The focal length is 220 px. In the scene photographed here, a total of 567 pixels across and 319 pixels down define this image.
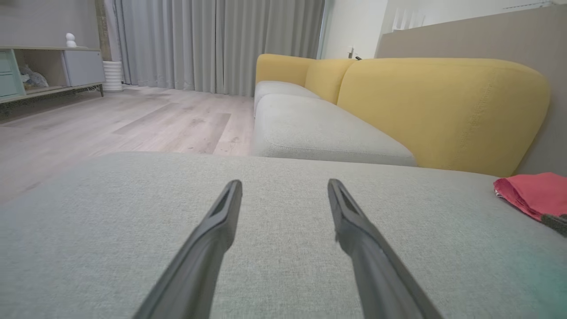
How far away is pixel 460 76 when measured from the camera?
0.676m

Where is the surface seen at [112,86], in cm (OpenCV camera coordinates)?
(-214.3, -103.5, 262.6)

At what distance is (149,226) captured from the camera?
0.238 meters

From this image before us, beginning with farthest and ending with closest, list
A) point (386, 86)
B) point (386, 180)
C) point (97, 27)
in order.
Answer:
point (97, 27)
point (386, 86)
point (386, 180)

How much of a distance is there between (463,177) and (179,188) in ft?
1.997

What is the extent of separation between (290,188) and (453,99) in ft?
2.272

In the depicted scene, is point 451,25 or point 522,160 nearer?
point 522,160

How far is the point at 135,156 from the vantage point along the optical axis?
41.1 cm

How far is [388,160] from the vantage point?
0.709 metres

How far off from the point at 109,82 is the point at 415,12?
3.294m

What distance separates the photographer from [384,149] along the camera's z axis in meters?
0.726

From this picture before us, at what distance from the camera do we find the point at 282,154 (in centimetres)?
65.7

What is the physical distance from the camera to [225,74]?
11.209 feet

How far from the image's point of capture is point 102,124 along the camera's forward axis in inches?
62.25

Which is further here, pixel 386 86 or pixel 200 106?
pixel 200 106

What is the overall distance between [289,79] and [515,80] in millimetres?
2440

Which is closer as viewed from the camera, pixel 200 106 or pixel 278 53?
pixel 200 106

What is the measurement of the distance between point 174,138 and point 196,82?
233.5 cm

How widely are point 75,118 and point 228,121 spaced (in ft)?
3.901

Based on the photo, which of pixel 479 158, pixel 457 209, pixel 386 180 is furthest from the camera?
pixel 479 158

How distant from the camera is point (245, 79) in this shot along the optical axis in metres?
3.487

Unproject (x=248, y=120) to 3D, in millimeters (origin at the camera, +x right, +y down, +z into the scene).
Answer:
(-351, -488, 2180)

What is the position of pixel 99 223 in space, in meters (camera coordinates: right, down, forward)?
(-0.209, 0.061, 0.237)
